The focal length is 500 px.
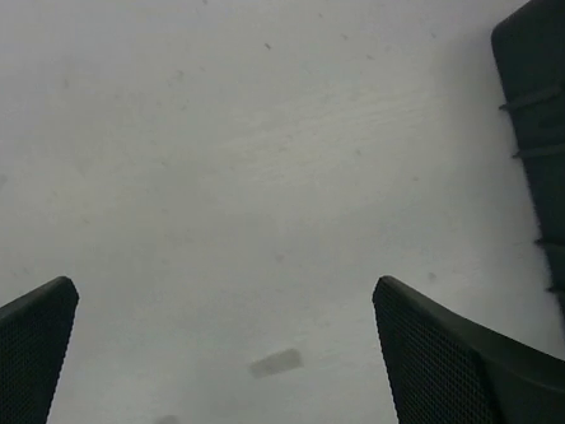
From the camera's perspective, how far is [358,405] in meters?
0.333

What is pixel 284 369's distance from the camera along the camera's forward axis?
32.9cm

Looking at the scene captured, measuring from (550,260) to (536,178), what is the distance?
0.181 ft

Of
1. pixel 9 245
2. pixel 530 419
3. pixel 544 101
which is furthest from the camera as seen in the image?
pixel 9 245

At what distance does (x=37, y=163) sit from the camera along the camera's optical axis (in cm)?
31.5

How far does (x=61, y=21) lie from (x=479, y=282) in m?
0.322

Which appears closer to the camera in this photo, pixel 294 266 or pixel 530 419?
pixel 530 419

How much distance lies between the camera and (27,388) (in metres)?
0.112

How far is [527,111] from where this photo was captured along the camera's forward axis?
1.019 ft

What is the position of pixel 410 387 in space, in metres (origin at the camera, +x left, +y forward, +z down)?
(-0.031, 0.120, 0.042)

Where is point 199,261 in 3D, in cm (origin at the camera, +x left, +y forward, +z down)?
(5.5, 32.4, 3.3)

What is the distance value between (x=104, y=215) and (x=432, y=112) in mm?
224

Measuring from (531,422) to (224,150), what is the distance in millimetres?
271

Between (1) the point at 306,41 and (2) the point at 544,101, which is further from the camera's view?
(1) the point at 306,41

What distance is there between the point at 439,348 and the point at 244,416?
257 mm

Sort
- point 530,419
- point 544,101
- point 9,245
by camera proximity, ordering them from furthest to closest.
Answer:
point 9,245 > point 544,101 > point 530,419

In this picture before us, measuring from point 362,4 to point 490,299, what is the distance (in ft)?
0.691

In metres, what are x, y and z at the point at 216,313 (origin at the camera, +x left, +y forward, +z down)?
(0.044, 0.325, 0.068)

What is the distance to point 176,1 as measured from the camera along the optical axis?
318 mm

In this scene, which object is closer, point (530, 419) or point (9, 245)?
point (530, 419)

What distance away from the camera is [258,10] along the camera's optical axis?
1.056 feet

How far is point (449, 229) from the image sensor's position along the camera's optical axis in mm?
334

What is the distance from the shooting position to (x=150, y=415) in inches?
12.77
